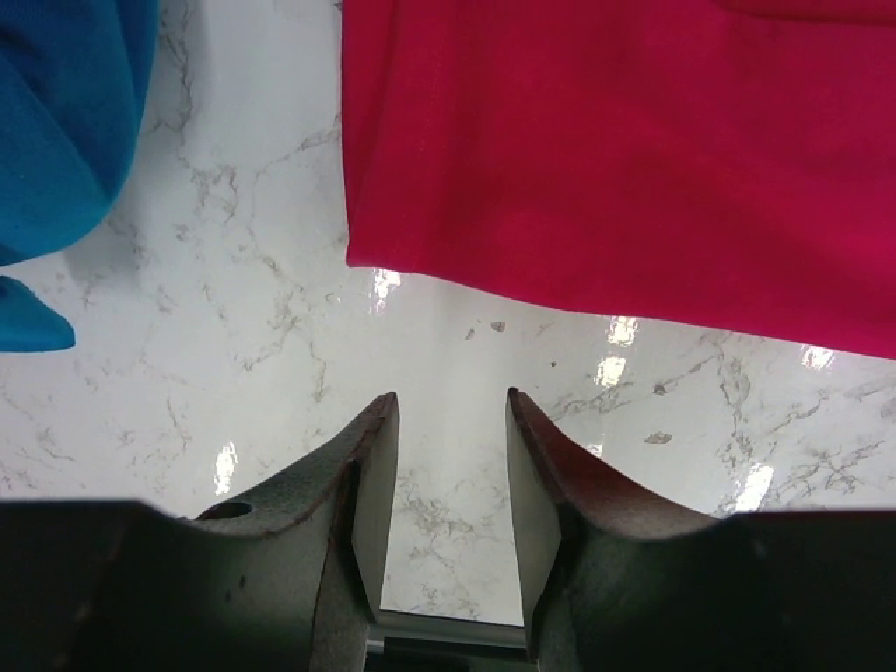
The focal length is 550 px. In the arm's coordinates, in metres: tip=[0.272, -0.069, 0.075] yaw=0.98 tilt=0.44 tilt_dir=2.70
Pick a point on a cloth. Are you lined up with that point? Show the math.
Cloth: pixel (682, 161)
Spot straight below the gripper: (463, 312)
Offset right in the picture: about 0.070 m
Offset up in the picture: about 0.057 m
Picture right, in the arm's axes = (cos(yaw), sin(yaw)) = (cos(0.98), sin(0.98)) = (0.557, 0.830)
Picture up, in the arm's axes = (-sin(yaw), cos(yaw)) = (-0.830, 0.557)
Move = offset right * picture right + offset up * picture up = 0.070 * (0.557, 0.830) + 0.057 * (-0.830, 0.557) = (-0.008, 0.090) m
Goal = tip + move = (0.272, -0.069) + (-0.008, 0.090) = (0.264, 0.021) m
Length of the move = sqrt((-0.008)^2 + 0.090^2) = 0.090 m
Lined up (within 0.02 m)? 0.090 >= 0.02, so no
